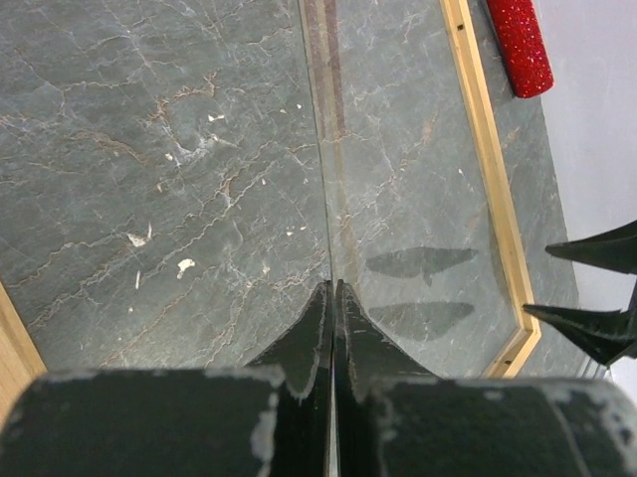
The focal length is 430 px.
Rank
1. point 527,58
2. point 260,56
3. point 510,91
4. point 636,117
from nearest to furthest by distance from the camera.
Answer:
point 260,56 < point 527,58 < point 510,91 < point 636,117

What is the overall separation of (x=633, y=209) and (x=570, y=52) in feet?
0.723

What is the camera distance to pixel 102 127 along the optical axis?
0.616ft

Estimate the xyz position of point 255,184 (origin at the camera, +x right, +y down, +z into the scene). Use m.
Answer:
(-0.034, -0.030, 0.238)

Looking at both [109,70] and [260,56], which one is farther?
[260,56]

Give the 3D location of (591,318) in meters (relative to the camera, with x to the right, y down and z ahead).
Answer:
(0.213, 0.062, 0.322)

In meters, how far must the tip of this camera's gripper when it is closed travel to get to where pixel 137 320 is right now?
0.097

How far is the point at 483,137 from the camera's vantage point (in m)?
0.406

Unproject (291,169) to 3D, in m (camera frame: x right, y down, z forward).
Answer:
(-0.016, -0.040, 0.254)

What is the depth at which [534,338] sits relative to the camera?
43.8cm

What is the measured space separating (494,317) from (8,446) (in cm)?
42.8

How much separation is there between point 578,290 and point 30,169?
2.254ft

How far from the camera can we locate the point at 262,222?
0.239 m

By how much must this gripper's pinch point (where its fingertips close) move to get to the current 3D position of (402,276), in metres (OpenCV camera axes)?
(0.057, 0.010, 0.169)

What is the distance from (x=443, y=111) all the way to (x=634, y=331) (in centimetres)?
22.2

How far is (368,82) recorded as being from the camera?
0.304 metres

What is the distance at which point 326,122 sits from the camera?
0.275m

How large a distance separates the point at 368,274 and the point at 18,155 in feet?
0.663

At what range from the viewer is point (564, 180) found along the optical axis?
569 millimetres

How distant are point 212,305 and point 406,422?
0.196 meters

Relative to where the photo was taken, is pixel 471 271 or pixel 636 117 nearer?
pixel 471 271

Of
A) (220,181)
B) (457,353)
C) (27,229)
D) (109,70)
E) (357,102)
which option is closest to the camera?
(27,229)

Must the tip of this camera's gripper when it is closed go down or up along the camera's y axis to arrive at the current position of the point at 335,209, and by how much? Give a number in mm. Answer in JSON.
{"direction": "up", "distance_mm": 38}

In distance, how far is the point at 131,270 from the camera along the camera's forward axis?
0.632 ft

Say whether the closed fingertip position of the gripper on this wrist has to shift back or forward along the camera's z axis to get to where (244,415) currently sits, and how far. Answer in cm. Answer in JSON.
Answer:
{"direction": "back", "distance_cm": 11.7}

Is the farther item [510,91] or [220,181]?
[510,91]

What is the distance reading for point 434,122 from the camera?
1.175 ft
